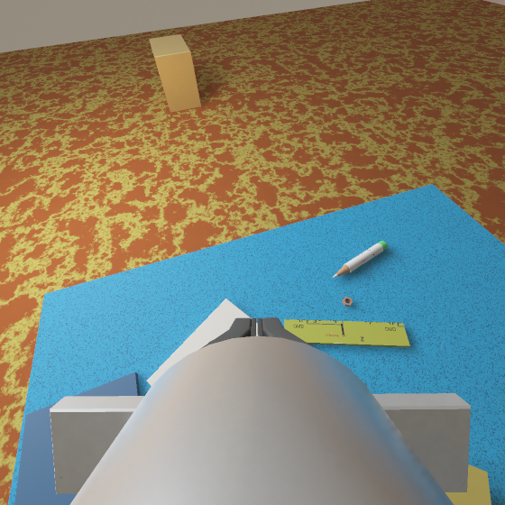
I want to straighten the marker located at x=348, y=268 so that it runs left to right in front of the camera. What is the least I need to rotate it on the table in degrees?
33°
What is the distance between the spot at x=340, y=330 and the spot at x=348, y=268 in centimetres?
7.9 cm
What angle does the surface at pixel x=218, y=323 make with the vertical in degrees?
90°
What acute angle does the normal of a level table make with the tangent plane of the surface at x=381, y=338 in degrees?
90°
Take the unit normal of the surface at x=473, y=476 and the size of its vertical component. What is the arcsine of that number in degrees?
90°
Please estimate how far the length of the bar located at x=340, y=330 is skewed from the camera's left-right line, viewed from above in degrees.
3°
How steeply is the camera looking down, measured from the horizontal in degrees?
54°
